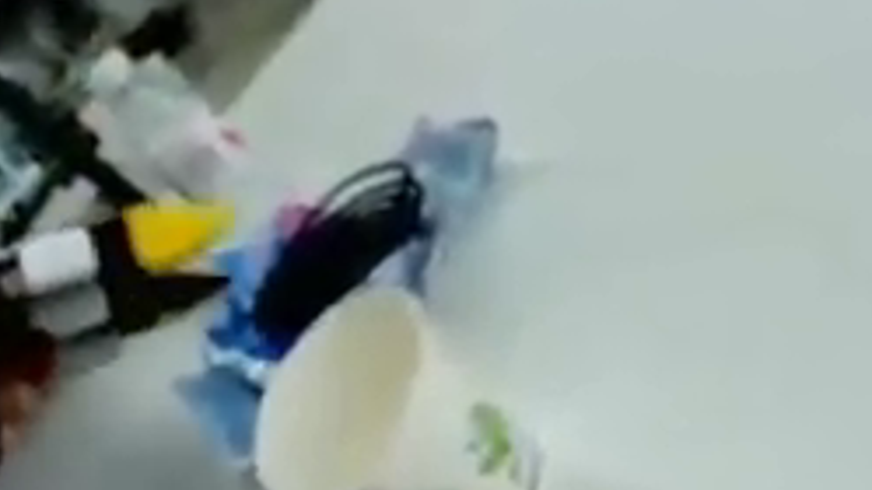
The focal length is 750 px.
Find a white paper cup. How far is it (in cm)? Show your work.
Position in the image: (369, 418)
Opposite edges: (276, 374), (545, 473)
Size in the image = sqrt((545 - 276)**2 + (473 - 374)**2) = 287 px
Actual size ~ 9.0 cm
Distance = focal length * actual size / size in the image = 750 * 9.0 / 287 = 23.5 cm
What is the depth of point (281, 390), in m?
0.230
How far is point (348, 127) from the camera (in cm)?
55.8
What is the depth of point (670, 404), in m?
0.226
